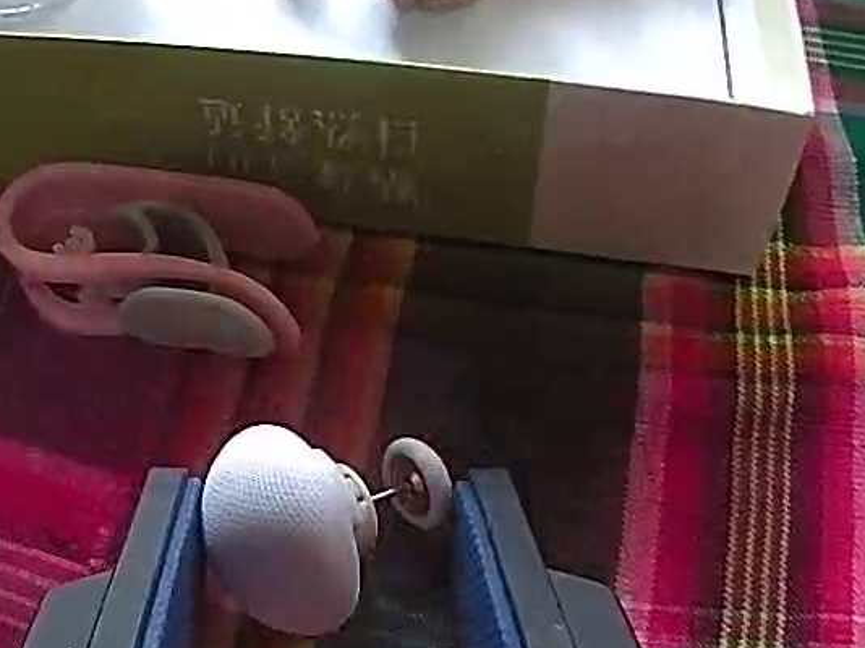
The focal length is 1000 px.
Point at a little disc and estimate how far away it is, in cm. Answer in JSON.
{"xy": [285, 533], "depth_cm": 10.6}
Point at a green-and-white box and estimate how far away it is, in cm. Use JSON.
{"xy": [83, 120], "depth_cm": 15.6}
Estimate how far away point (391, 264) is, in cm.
15.8
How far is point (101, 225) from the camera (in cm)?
15.0
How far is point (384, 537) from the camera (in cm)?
13.0
